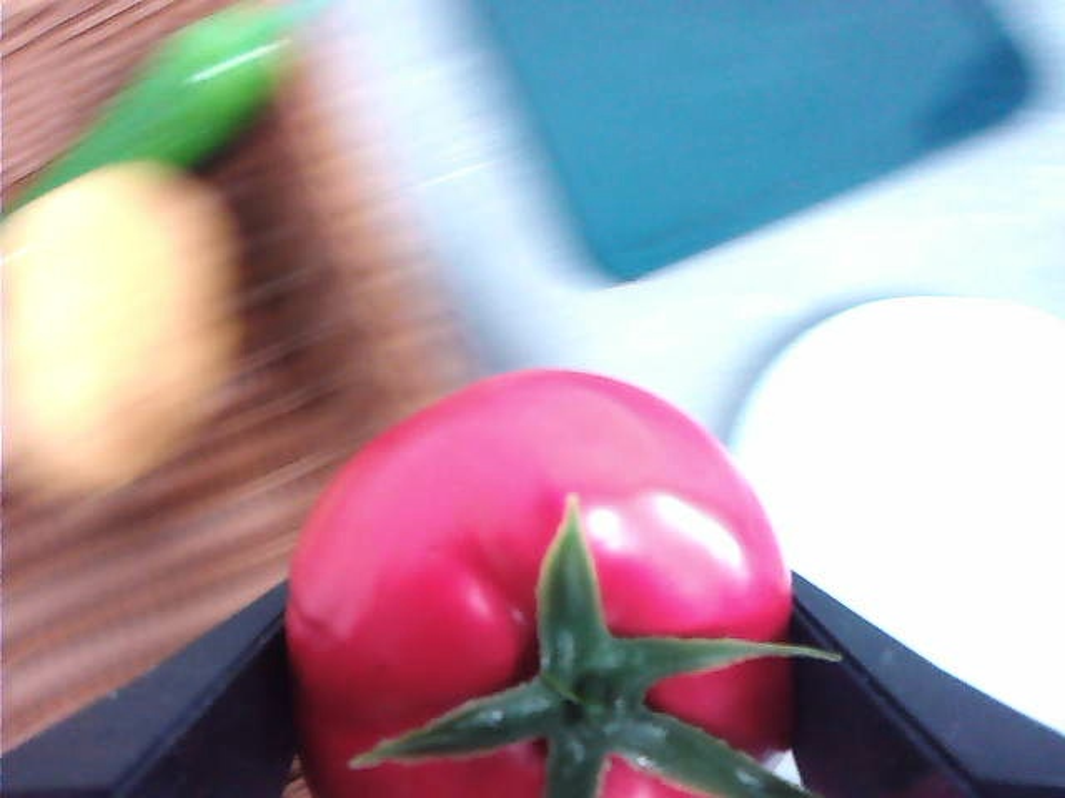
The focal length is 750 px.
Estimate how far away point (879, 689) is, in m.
0.083
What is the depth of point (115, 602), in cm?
24.8
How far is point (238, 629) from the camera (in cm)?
9.9
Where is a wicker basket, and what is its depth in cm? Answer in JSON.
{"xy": [117, 577], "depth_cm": 25.0}
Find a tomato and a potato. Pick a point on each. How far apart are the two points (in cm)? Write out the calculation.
Tomato: at (426, 539), depth ~ 9.4 cm
Potato: at (120, 261), depth ~ 21.2 cm
Gap across the image ~ 11.8 cm
Depth gap = 21.2 - 9.4 = 11.8 cm
Total distance = sqrt(gap across the image**2 + depth gap**2) = sqrt(11.8**2 + 11.8**2) = 16.7 cm
